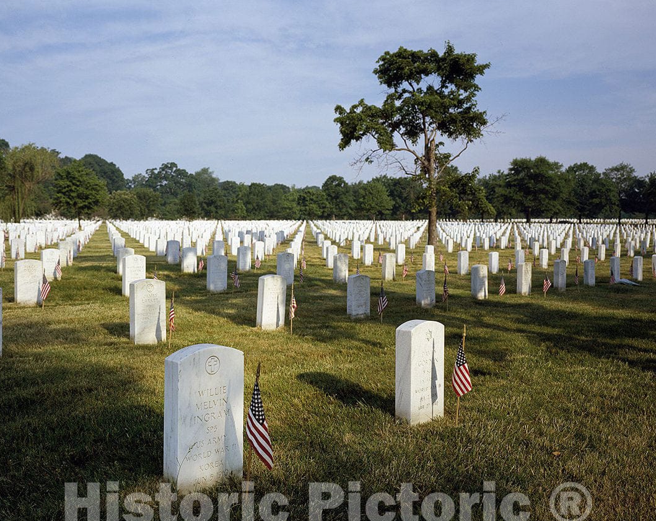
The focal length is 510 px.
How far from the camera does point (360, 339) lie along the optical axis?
33.2ft

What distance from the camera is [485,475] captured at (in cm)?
468

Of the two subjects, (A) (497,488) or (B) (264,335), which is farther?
(B) (264,335)

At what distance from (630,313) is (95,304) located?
13.8m

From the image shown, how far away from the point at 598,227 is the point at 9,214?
2569 inches

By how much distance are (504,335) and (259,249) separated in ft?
53.4

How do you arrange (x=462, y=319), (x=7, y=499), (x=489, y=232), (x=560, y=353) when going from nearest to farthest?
(x=7, y=499) → (x=560, y=353) → (x=462, y=319) → (x=489, y=232)

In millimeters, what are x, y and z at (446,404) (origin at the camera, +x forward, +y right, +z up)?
(6696, 1564, -1892)

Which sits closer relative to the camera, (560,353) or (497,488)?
(497,488)

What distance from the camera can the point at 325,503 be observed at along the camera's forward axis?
4125 millimetres

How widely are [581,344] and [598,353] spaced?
692mm

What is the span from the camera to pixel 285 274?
17493 mm

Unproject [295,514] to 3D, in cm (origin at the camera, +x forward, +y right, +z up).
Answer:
(396, -26, -198)

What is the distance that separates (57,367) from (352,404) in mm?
4490

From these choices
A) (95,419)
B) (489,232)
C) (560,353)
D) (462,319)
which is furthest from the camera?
(489,232)

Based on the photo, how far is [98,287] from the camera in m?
15.6

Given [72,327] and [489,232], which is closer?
[72,327]

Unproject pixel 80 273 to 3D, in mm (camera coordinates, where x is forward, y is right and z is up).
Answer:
(18588, -9023, -477)

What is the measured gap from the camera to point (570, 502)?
14.0ft

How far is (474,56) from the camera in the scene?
102ft

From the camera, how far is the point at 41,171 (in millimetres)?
63917

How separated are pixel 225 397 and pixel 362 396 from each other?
2.73 m

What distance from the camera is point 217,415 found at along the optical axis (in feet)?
14.9
